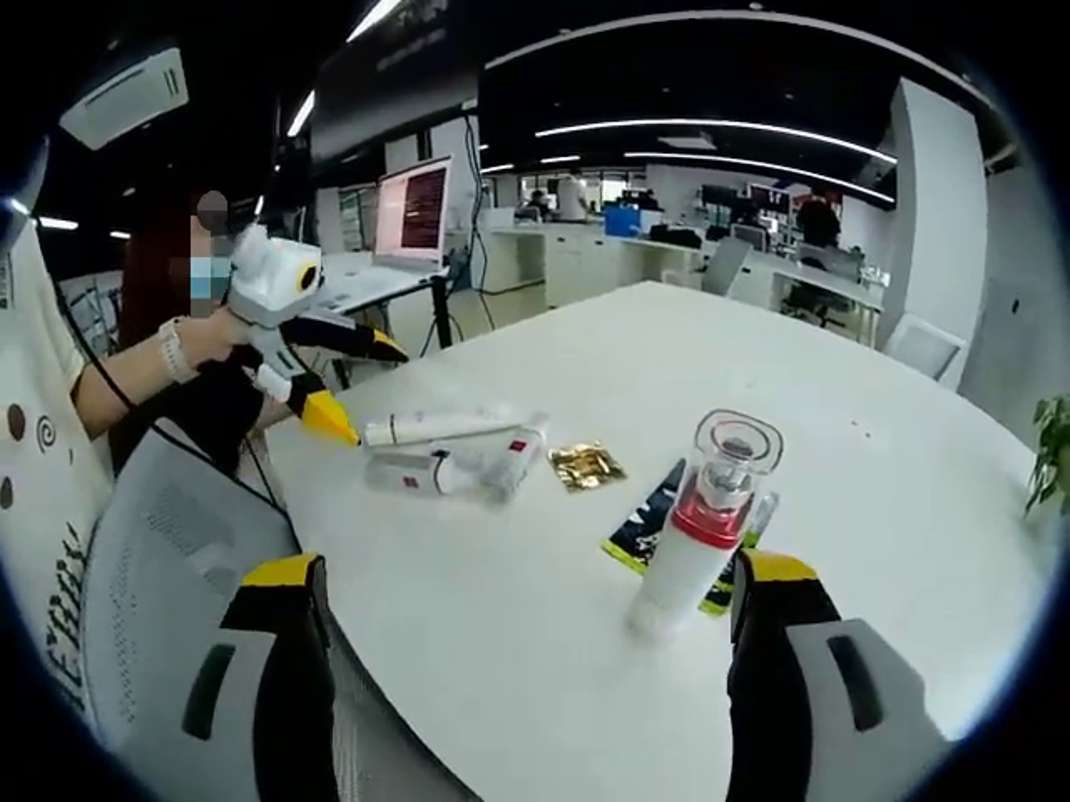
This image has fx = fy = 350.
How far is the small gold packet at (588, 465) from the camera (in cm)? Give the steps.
Real size ≈ 6.4 cm
Opposite edges: (555, 472), (614, 461)
Size in the image = √((614 − 555)² + (472 − 461)²) = 60 px
Distance from the camera = focal length × real size ÷ size in the image = 350 × 6.4 ÷ 60 = 37.3 cm
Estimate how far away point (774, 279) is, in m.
1.86
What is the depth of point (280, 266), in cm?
21.0
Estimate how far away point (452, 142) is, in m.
3.58
